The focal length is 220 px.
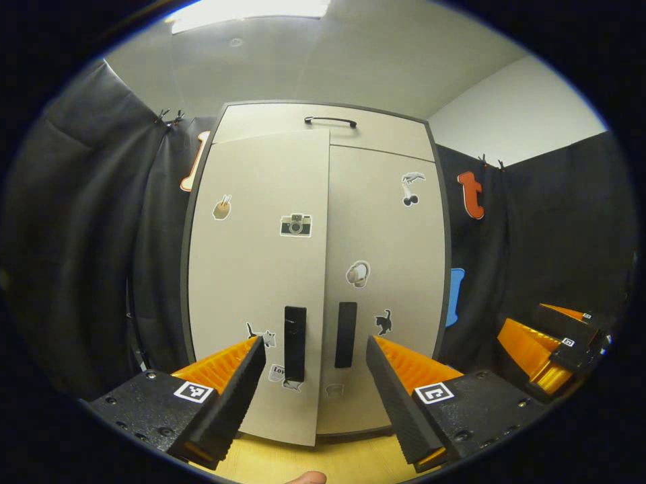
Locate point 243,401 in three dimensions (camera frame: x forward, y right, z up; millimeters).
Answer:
(75, -40, -93)

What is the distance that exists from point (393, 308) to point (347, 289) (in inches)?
3.63

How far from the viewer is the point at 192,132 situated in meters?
0.73

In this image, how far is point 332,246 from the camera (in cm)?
33.8

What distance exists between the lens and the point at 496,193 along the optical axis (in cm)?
79.0

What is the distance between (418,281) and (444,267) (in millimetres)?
69

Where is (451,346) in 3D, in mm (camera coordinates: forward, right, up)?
(633, 505, -458)

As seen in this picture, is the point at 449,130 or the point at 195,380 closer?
the point at 195,380

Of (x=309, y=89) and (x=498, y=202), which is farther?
(x=309, y=89)

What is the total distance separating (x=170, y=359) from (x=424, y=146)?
115.6 cm

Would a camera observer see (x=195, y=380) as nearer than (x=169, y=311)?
Yes

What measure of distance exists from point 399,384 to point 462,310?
810 millimetres

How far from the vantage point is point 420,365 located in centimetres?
9.1

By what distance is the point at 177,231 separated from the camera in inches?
25.90

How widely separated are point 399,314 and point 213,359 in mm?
313

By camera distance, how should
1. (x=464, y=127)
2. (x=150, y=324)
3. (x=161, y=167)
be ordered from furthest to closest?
(x=464, y=127) → (x=161, y=167) → (x=150, y=324)

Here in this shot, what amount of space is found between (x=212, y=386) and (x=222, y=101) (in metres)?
1.69

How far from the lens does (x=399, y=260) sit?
1.147 ft

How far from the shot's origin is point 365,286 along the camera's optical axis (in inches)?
13.09

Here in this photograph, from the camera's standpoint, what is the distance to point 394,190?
14.83 inches

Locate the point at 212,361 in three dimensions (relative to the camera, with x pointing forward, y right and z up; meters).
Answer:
(0.091, -0.061, -0.076)

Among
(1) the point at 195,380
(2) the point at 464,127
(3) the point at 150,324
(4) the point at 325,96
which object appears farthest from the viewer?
(4) the point at 325,96

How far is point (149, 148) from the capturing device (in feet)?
2.00
